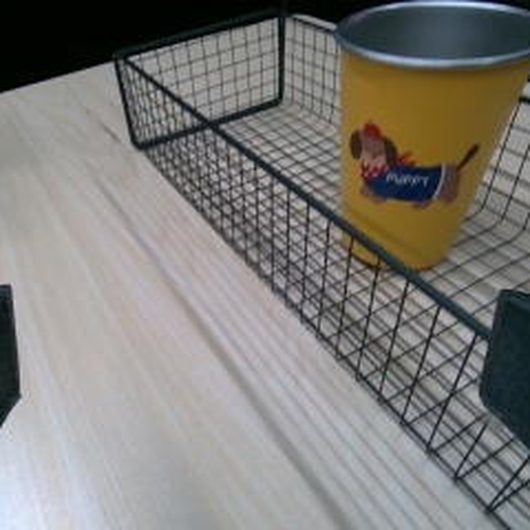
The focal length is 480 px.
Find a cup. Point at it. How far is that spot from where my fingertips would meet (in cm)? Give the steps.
Where the fingertips would meet: pixel (238, 292), depth ≈ 11.2 cm
Cup: pixel (431, 133), depth ≈ 19.4 cm
Ahead = object depth - fingertip depth = 19.4 - 11.2 = 8.2 cm
Right of the fingertips ≈ 8.5 cm
Down from the fingertips ≈ -6.0 cm
Total distance = √(ahead² + right² + down²) = √(8.2² + 8.5² + (-6.0)²) = 13.2 cm
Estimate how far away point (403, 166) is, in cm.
20.9
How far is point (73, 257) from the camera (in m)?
0.299
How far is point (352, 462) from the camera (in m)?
0.186
